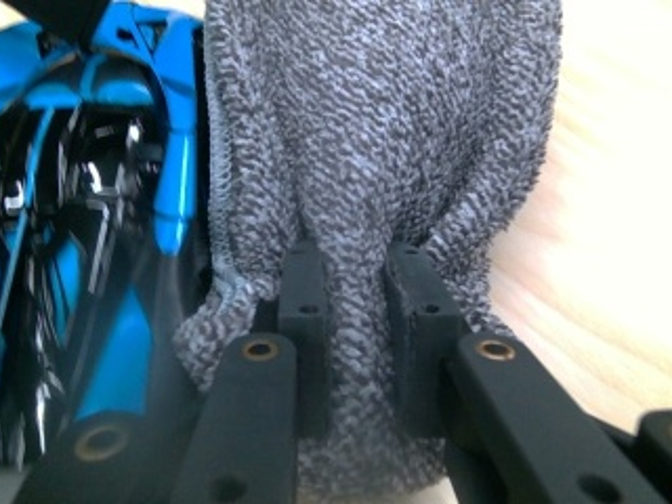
Which is the closer of the two, the point at 645,87 or the car located at 59,240?
1: the point at 645,87
2: the car located at 59,240
2
Depth of the point at 421,175 from the viewer?
1: 3.5 inches
2: 2.4 inches
3: 1.7 inches
4: 5.0 inches
1
is the point at 40,271 more distant from the lens than the point at 492,381
1: Yes
2: No
1
What's the z-distance of the point at 368,339 from the camera?
1: 3.1 inches
2: 1.8 inches
1
Kindly provide the distance between the point at 40,271 and the car located at 59,240.
0.3 inches
What depth does the camera see the point at 456,51 at?
1: 6.9 inches
2: 2.0 inches
3: 12.8 inches
4: 3.7 inches
4
please estimate depth for the point at 530,45
1: 3.8 inches
2: 2.2 inches
1
Report the point-to-point distance between the point at 492,381 and the point at 645,87.
1: 6.1 inches
2: 16.4 inches
3: 10.0 inches
1
